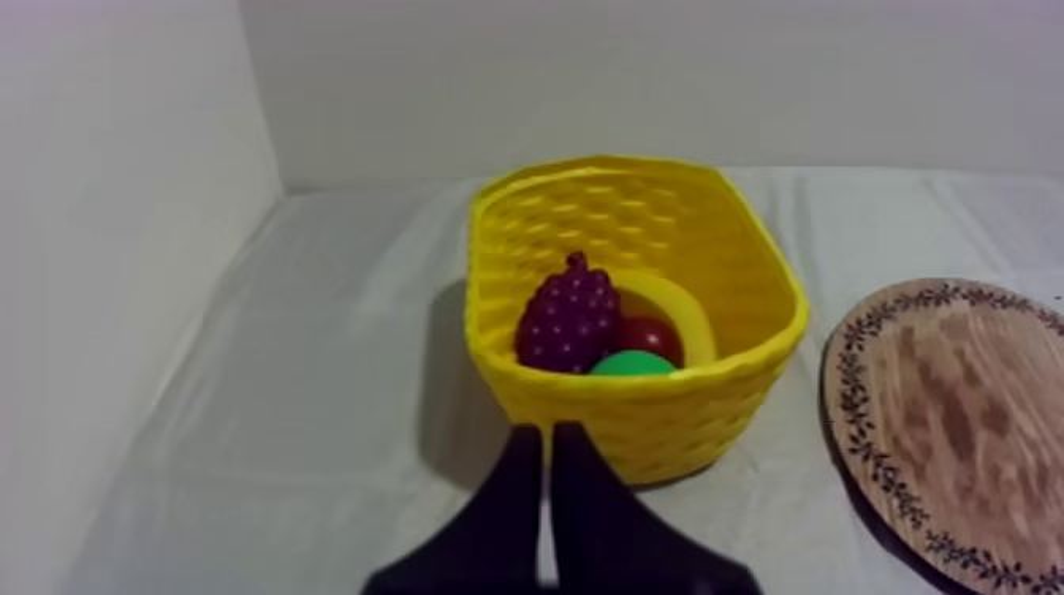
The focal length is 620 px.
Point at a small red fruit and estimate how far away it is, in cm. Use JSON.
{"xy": [648, 336], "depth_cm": 38.9}
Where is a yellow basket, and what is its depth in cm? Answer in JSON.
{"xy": [632, 415], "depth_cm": 27.8}
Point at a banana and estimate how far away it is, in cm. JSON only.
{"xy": [672, 309], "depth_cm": 42.4}
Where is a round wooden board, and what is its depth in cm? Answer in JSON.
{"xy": [950, 429], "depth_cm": 33.5}
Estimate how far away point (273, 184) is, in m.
0.694
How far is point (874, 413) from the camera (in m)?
0.357
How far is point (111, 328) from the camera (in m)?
0.397
